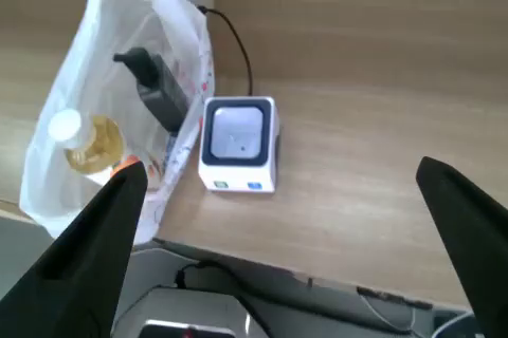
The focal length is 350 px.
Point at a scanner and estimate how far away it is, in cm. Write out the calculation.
Position in the image: (237, 143)
Endpoints: (235, 192), (241, 97)
Span in pixels = sqrt((241 - 235)^2 + (192 - 97)^2) = 95 px
Real span: about 12.3 cm
Distance from the camera = focal length * real span / span in pixels = 350 * 12.3 / 95 = 45.3 cm
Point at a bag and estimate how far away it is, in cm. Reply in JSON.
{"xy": [89, 63], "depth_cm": 42.5}
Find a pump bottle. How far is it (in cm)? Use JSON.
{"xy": [158, 86], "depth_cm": 43.8}
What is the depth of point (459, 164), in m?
0.45
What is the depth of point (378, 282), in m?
0.42
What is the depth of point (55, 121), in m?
0.34
